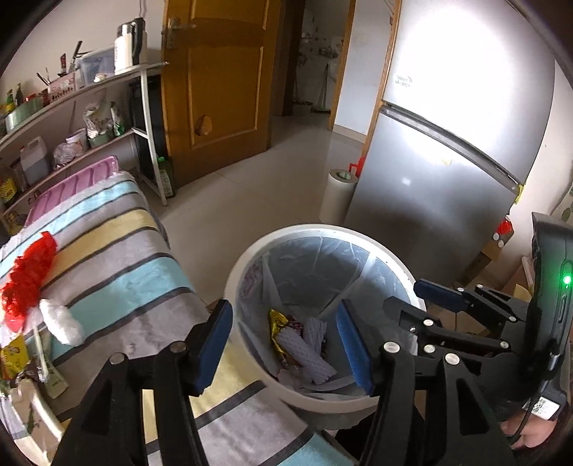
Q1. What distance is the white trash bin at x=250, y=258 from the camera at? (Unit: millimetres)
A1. 258

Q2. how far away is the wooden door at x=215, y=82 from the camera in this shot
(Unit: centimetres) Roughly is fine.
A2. 91

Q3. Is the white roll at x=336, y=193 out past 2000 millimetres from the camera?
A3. No

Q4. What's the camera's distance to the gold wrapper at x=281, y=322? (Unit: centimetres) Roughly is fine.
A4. 36

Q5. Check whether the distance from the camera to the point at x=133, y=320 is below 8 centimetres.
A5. No

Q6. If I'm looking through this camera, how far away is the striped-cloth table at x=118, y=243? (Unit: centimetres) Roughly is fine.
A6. 20

